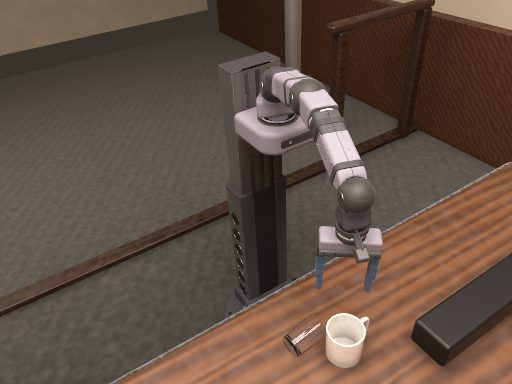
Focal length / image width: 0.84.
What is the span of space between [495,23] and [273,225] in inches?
84.11

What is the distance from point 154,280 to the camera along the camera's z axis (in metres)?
2.307

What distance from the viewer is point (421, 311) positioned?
3.755 feet

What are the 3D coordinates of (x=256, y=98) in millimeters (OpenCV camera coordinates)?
(2, -308, 1422)

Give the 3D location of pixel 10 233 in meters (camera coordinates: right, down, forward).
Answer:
(-1.518, 0.257, 2.671)

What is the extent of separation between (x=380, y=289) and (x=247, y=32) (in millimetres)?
4402

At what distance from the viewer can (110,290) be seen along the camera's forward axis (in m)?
2.268

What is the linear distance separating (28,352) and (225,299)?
93.9 centimetres

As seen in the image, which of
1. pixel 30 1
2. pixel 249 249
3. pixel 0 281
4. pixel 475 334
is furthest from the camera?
pixel 30 1

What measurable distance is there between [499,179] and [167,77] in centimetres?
362.7

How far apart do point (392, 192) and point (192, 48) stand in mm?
3359

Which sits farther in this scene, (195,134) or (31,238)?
(195,134)

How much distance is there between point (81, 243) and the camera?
256.6cm

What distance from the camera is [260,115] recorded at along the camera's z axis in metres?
1.338

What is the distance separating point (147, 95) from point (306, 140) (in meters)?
3.168

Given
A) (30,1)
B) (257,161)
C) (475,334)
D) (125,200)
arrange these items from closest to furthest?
(475,334), (257,161), (125,200), (30,1)

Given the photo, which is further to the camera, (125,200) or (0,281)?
(125,200)

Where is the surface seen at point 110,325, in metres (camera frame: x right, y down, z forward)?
(-0.705, 0.647, 2.094)

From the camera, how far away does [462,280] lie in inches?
47.99

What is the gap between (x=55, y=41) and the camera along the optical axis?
558.5cm

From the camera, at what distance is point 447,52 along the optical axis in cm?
293.1

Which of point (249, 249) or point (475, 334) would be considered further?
point (249, 249)

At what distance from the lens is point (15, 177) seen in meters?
3.163
